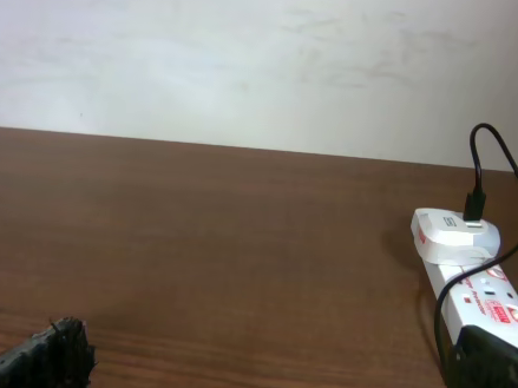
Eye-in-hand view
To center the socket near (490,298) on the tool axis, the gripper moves 18 cm right and 14 cm down.
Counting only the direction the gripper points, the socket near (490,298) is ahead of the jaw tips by 18 cm.
